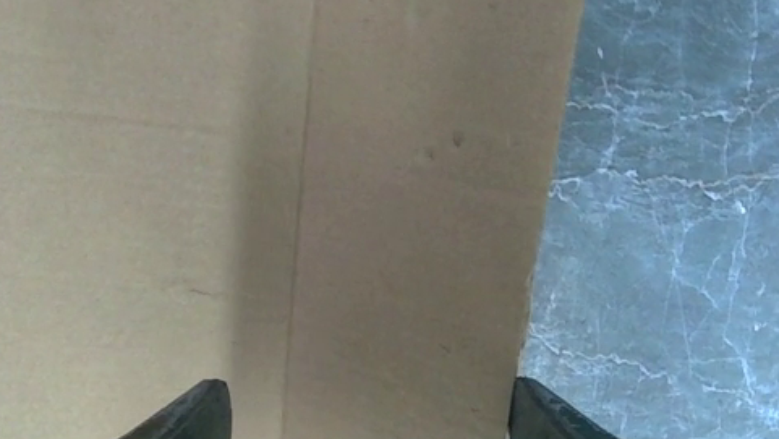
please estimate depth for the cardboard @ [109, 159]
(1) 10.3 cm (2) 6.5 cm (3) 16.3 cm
(3) 16.3 cm
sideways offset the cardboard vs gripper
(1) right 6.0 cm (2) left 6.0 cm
(2) left 6.0 cm
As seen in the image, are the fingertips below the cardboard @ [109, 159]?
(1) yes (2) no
(1) yes
